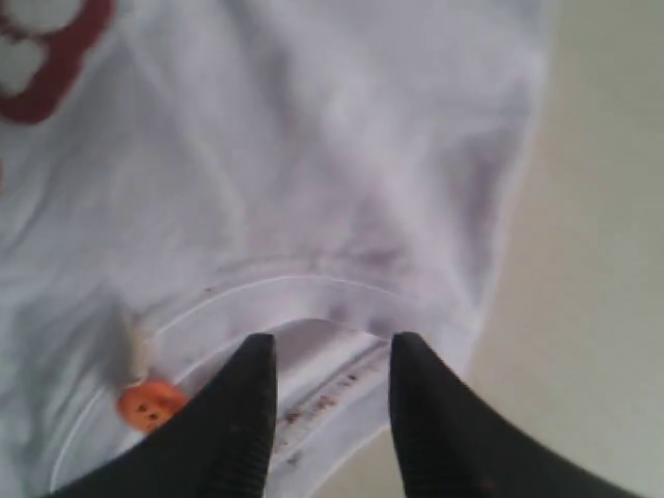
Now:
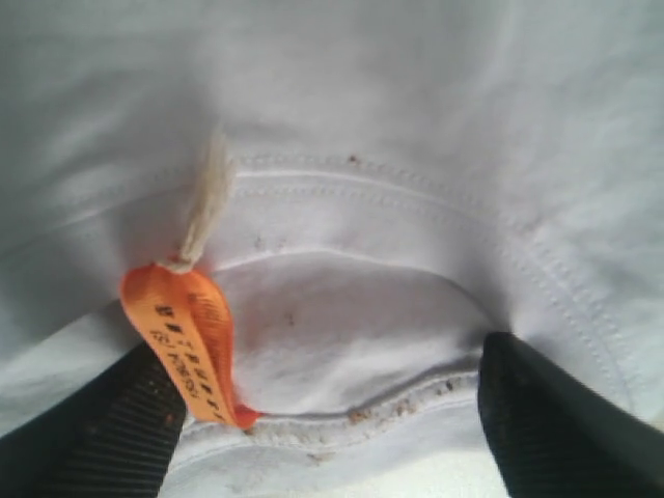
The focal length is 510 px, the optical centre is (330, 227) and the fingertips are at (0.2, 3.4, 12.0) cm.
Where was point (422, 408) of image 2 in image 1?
[341, 398]
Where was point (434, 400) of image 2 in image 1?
[346, 391]
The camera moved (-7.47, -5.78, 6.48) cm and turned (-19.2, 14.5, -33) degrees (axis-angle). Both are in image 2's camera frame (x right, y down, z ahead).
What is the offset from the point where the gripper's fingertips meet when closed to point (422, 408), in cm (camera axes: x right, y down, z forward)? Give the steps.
In image 1: (341, 398)
Lens distortion: small
With the camera's turn undone = (341, 398) rotated by (19.2, -14.5, 33) degrees = (171, 175)
Disparity in x = 171 - 422 = -251 px
Pixels from centre = 171 - 330 = -159 px
Depth = (focal length × move right - pixels from centre × move ahead) / disparity = (510 × (-7.47) - (-159) × 6.48) / (-251) = (-3809.7 - (-1030.32)) / (-251) = -2779.38 / (-251) = 11.1 cm
Right of the camera = (x - centre x) × depth / focal length = (422 - 330) × 11.1 / 510 = 2.0 cm
Down from the camera = (y - centre y) × depth / focal length = (408 - 227) × 11.1 / 510 = 3.9 cm
Offset = (right, down, depth) - fingertips = (2.0, 3.9, 11.1) - (0.2, 3.4, 12.0) = (1.8, 0.5, -0.9) cm
Between the fingers? yes
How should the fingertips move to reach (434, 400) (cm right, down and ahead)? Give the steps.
In image 1: (346, 391)
Lens distortion: small
With the camera's turn undone = (346, 391) rotated by (19.2, -14.5, 33) degrees = (179, 172)
Disparity in x = 179 - 434 = -255 px
Pixels from centre = 179 - 330 = -151 px
Depth = (focal length × move right - pixels from centre × move ahead) / disparity = (510 × (-7.47) - (-151) × 6.48) / (-255) = (-3809.7 - (-978.48)) / (-255) = -2831.22 / (-255) = 11.1 cm
Right of the camera = (x - centre x) × depth / focal length = (434 - 330) × 11.1 / 510 = 2.3 cm
Down from the camera = (y - centre y) × depth / focal length = (400 - 227) × 11.1 / 510 = 3.8 cm
Offset = (right, down, depth) - fingertips = (2.3, 3.8, 11.1) - (0.2, 3.4, 12.0) = (2.1, 0.4, -0.9) cm
Between the fingers? maybe
